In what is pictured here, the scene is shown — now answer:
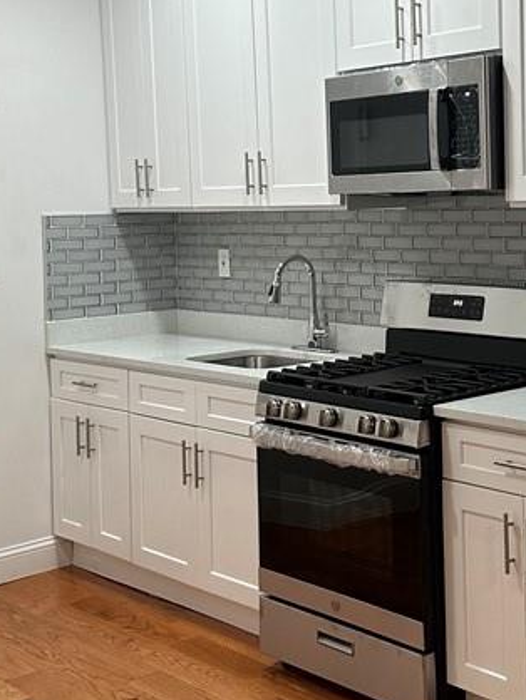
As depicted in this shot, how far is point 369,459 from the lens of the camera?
11.3 feet

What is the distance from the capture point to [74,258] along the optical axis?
203 inches

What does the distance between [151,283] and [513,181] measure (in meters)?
2.35

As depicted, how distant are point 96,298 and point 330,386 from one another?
1.89 metres

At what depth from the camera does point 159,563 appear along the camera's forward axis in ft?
14.9

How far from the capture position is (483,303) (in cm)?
386

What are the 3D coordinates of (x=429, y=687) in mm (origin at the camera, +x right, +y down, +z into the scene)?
(453, 903, 3375)

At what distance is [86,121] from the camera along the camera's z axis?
5.13 meters

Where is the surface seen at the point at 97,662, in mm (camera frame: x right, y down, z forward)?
(-518, 994, 4155)

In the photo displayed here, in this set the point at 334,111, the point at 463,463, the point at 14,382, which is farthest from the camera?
the point at 14,382

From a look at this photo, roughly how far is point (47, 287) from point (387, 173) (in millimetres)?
1857

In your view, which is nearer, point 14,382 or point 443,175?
point 443,175

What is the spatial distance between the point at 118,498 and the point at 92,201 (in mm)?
1253

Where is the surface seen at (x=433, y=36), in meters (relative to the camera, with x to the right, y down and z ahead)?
(0.50, -0.93, 3.55)

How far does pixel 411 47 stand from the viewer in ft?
11.9

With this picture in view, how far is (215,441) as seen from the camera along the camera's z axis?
4.19 meters

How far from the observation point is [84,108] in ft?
16.8

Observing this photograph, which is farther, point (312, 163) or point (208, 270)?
point (208, 270)

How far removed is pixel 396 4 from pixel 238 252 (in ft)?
5.37

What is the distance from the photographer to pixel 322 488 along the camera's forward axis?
12.0 ft

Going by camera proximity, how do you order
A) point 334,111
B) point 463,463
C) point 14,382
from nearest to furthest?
point 463,463
point 334,111
point 14,382

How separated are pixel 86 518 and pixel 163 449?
26.2 inches

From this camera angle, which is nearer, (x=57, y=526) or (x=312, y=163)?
(x=312, y=163)
